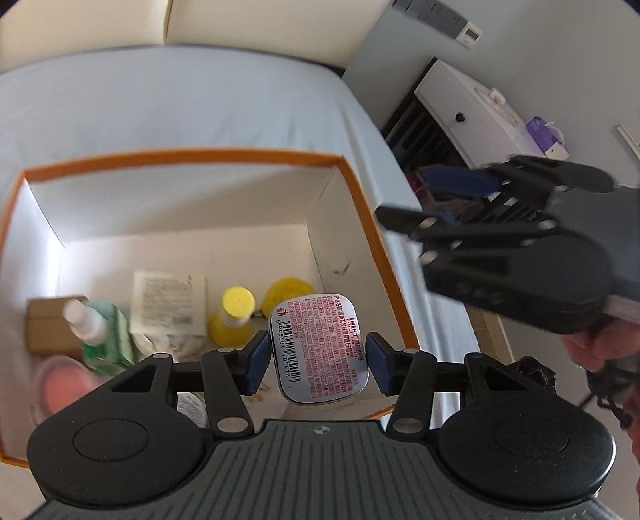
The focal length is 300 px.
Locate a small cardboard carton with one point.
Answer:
(48, 328)

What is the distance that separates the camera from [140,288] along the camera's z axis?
0.742 ft

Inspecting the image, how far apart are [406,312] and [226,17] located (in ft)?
2.12

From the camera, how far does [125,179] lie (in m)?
0.20

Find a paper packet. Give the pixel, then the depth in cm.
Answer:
[168,296], 23.2 cm

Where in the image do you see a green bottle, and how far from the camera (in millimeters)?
(100,332), 151 millimeters

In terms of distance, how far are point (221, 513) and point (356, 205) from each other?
0.768ft

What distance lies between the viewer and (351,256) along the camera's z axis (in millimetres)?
255

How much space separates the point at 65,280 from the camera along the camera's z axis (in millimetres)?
218

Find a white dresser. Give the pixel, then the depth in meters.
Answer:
(480, 108), 0.601 meters

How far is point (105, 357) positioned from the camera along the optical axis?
0.519ft

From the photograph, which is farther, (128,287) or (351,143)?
(351,143)

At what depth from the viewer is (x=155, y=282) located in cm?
23.5

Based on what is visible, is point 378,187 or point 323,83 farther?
point 323,83

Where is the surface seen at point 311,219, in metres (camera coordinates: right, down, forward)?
(-0.011, -0.052, 0.330)

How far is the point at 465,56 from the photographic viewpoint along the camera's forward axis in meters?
0.71

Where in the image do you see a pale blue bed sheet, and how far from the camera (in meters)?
(180, 100), 0.388 meters

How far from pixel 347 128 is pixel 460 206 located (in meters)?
0.67

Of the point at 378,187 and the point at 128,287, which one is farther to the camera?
the point at 378,187

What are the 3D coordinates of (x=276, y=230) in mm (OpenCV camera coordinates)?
(-51, -41, 336)

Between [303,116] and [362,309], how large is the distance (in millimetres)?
377

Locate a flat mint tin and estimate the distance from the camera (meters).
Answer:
[320, 340], 0.133 meters

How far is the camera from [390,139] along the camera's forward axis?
1010 millimetres
